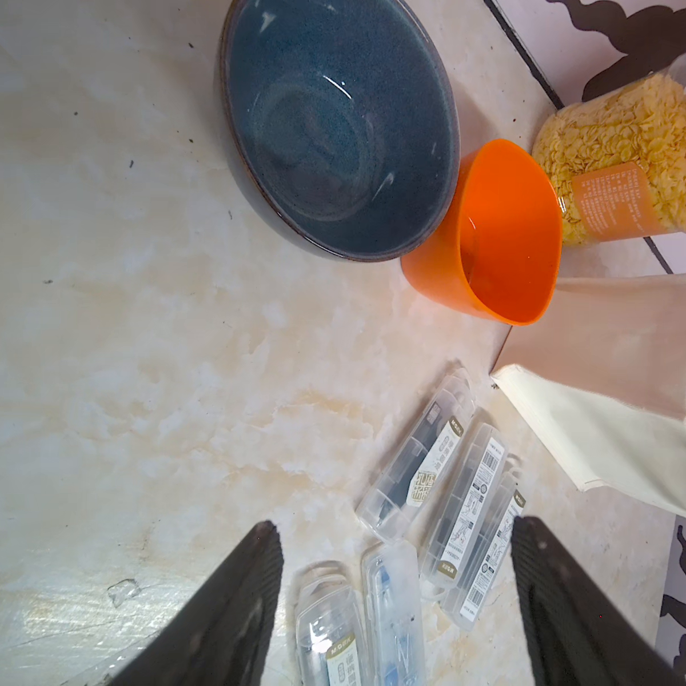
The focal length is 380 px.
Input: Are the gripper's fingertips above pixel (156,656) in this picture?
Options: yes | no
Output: yes
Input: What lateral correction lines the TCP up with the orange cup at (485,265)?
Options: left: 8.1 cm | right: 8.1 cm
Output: right: 8.1 cm
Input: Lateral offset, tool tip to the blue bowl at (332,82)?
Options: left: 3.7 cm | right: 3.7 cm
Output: left: 3.7 cm
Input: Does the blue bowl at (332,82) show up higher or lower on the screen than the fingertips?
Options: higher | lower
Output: higher
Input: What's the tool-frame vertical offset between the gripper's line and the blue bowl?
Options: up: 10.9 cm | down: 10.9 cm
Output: up: 10.9 cm
